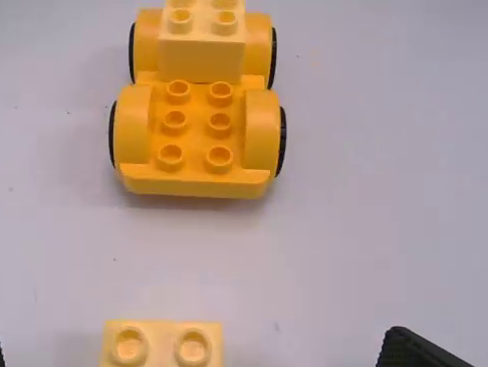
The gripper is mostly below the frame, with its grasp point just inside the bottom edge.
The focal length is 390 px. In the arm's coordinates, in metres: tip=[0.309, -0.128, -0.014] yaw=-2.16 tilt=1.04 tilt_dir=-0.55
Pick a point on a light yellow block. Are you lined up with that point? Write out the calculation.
Light yellow block: at (203, 25)
Where the gripper would land, going straight down: (192, 354)
Gap right in the image ≈ 0.006 m
Gap up in the image ≈ 0.112 m
Image right, in the arm's axes = (cos(yaw), sin(yaw)) = (cos(-2.16), sin(-2.16)) = (-0.556, -0.831)
Image up, in the arm's axes = (-sin(yaw), cos(yaw)) = (0.831, -0.556)
Move = gap right * image right + gap up * image up = 0.006 * (-0.556, -0.831) + 0.112 * (0.831, -0.556) = (0.090, -0.067) m
New position = tip + move = (0.309, -0.128) + (0.090, -0.067) = (0.399, -0.195) m
Length of the move = sqrt(0.090^2 + (-0.067)^2) = 0.112 m
Lined up (within 0.02 m)? 0.112 >= 0.02, so no
